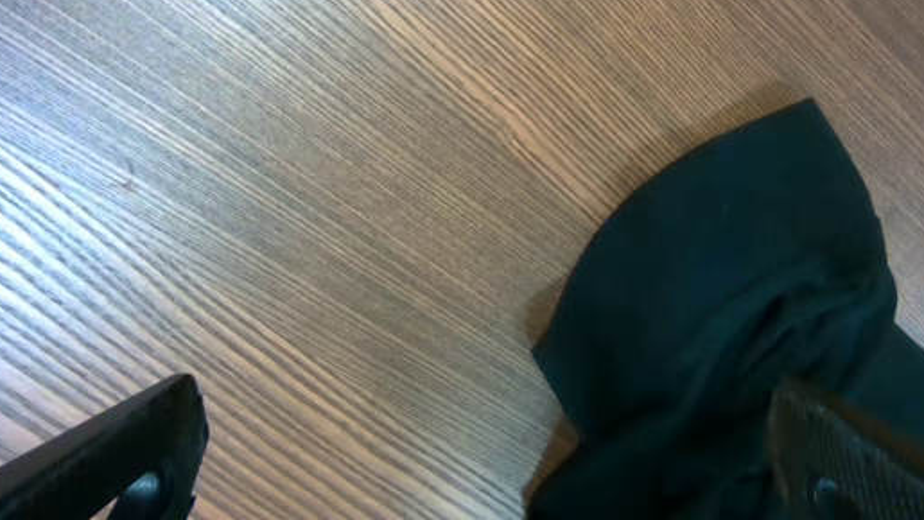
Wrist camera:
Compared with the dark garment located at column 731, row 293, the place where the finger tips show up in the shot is lower.
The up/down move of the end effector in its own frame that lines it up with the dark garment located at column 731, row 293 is 77 mm down.
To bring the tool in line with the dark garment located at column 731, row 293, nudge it right.
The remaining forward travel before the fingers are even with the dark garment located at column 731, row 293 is 140 mm.
